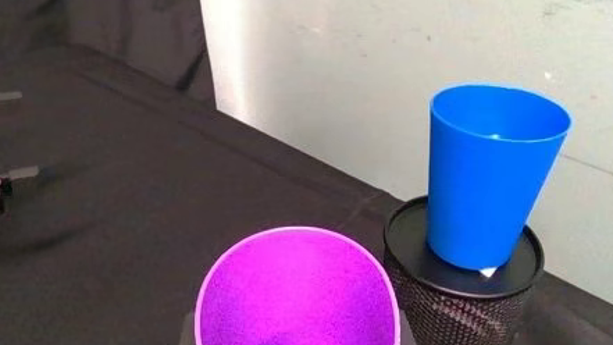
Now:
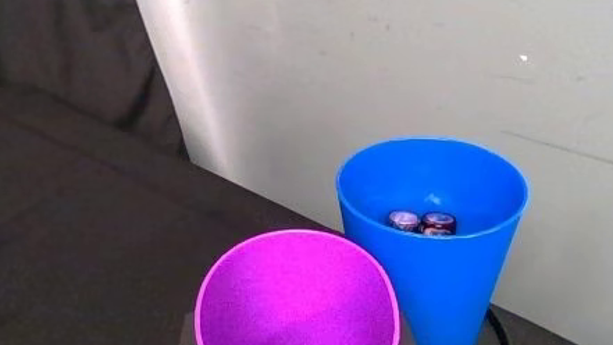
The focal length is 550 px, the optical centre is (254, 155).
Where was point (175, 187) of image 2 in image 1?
[238, 143]
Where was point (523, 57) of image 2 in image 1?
[547, 75]
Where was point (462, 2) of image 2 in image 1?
[499, 21]
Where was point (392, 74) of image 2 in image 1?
[426, 80]
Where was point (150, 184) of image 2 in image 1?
[215, 139]
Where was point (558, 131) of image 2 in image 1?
[568, 142]
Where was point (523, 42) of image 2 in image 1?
[548, 61]
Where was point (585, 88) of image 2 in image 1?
[598, 106]
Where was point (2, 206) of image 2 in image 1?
[80, 141]
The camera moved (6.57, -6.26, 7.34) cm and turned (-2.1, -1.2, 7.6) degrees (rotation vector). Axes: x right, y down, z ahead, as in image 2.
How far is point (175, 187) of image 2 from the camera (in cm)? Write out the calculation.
Same point in image 1: (238, 143)
Lens distortion: small
With the camera's turn undone = (238, 143) rotated by (2.1, 1.2, -7.6) degrees = (247, 124)
Parallax in x = 247 − 175 = 72 px
Pixels from centre = 247 − 254 = -7 px
Depth = (focal length × move right − pixels from centre × move ahead) / parallax = (550 × 6.57 − (-7) × 7.34) / 72 = (3613.5 − (-51.38)) / 72 = 3664.88 / 72 = 50.9 cm
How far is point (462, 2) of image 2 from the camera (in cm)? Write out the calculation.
Same point in image 1: (499, 21)
Lens distortion: small
With the camera's turn undone = (499, 21) rotated by (2.1, 1.2, -7.6) degrees = (494, -35)
Parallax in y = -35 − 2 = -37 px
Pixels from centre = -35 − 155 = -190 px
Depth = (focal length × move down − pixels from centre × move ahead) / parallax = (550 × (-6.26) − (-190) × 7.34) / (-37) = (-3443 − (-1394.6)) / (-37) = -2048.4 / (-37) = 55.4 cm
